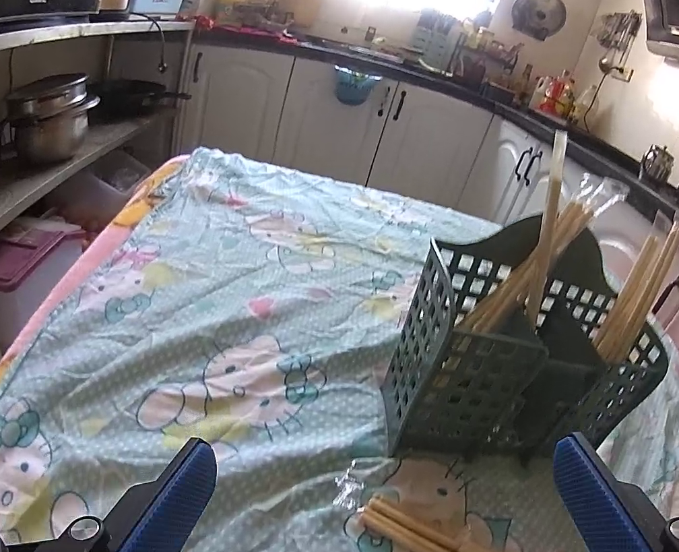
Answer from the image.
the light blue cartoon-print cloth near (x=218, y=320) observed depth = 0.31 metres
the dark green slotted utensil caddy near (x=486, y=366) observed depth = 0.21 metres
point (x=498, y=40) observed depth = 1.79 metres
point (x=398, y=152) observed depth = 1.64 metres
point (x=126, y=357) observed depth = 0.26 metres
